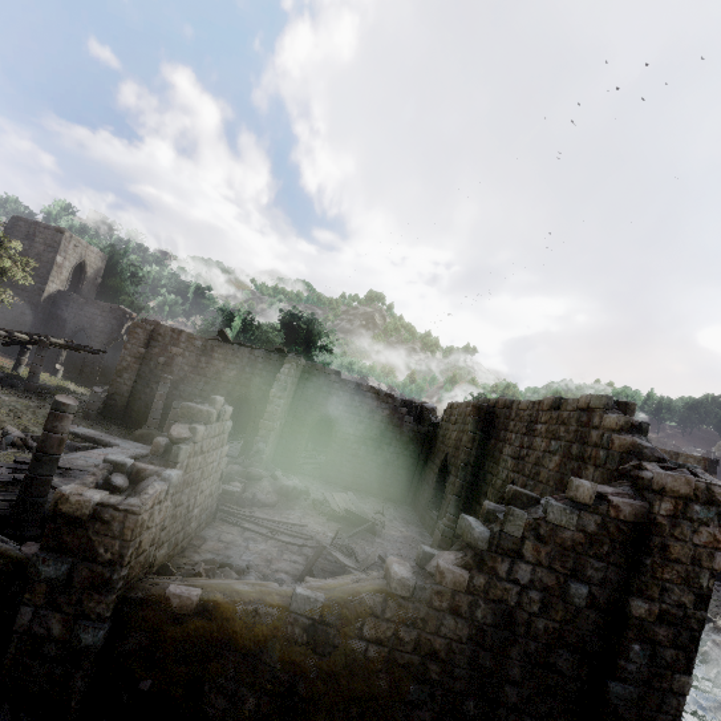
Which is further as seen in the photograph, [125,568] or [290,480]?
[290,480]

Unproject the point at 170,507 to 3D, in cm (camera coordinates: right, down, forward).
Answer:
(-427, 335, 948)

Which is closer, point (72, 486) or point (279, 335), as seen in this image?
point (72, 486)

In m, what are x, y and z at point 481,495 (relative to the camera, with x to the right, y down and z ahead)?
(4.55, 5.13, 15.70)

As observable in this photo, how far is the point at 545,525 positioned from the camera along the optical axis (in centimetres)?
741

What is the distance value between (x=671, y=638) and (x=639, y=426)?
413 cm

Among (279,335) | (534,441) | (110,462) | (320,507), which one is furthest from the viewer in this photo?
(279,335)

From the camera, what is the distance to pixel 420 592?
725 cm

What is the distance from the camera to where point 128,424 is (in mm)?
26430

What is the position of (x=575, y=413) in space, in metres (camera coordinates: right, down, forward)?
(5.64, 1.42, 11.01)

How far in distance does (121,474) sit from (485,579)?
22.4 ft

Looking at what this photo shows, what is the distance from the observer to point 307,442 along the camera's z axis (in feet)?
118

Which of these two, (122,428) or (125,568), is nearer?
(125,568)

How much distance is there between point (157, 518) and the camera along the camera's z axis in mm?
7601

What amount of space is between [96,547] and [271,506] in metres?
11.4

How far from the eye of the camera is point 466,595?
728cm

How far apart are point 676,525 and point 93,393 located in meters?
26.0

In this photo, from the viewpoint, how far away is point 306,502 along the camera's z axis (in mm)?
19607

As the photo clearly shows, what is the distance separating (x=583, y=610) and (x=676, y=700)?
6.51 feet

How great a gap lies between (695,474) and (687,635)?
2.79 meters

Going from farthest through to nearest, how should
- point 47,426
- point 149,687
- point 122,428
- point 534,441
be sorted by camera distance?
point 122,428 → point 534,441 → point 47,426 → point 149,687

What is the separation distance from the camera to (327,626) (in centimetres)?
713

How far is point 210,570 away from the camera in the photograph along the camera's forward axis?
9.57 metres
